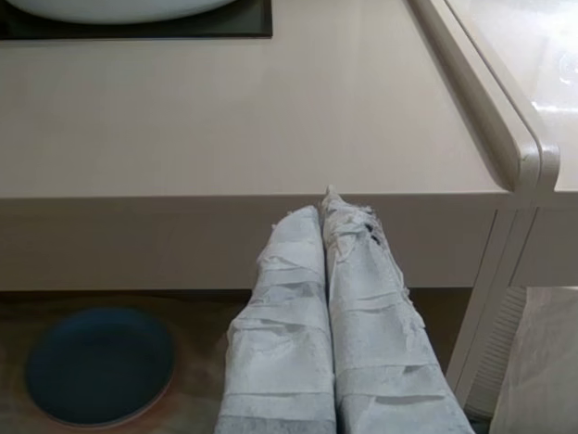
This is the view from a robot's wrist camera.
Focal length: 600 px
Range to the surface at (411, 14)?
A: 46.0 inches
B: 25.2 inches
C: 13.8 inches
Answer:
B: 25.2 inches
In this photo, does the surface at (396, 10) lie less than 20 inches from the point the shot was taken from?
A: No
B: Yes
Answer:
A: No
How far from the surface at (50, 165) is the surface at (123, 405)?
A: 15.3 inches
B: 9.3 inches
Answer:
A: 15.3 inches
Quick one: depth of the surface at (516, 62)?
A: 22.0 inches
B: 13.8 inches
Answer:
A: 22.0 inches
